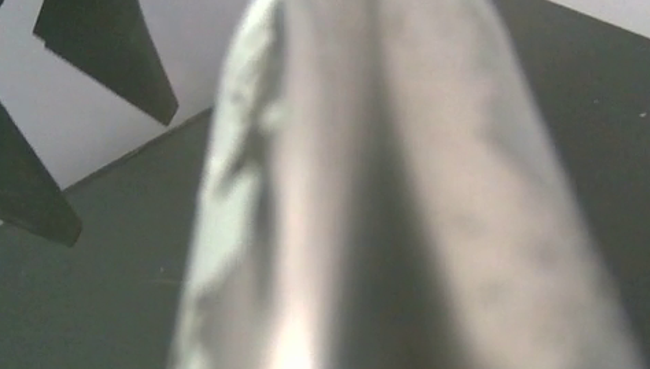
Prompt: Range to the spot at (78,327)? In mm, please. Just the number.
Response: 463

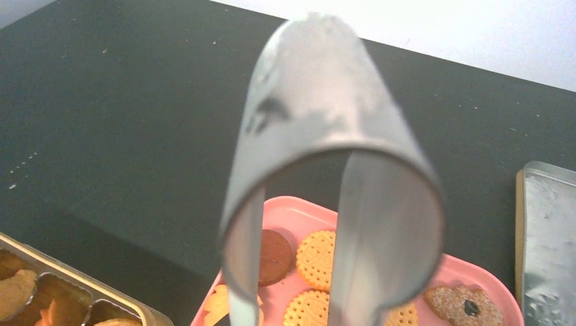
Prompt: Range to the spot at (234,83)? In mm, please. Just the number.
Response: 381

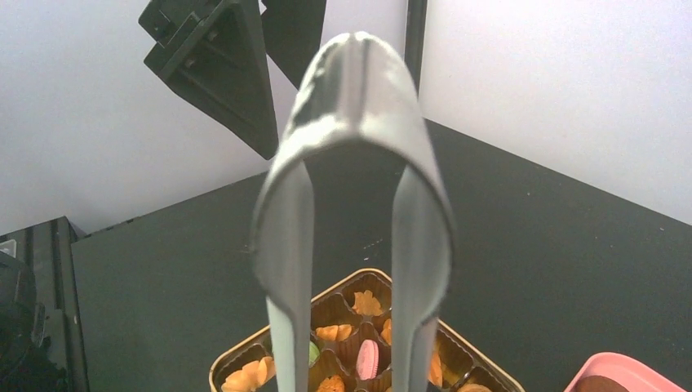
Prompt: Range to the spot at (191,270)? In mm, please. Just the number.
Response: 441

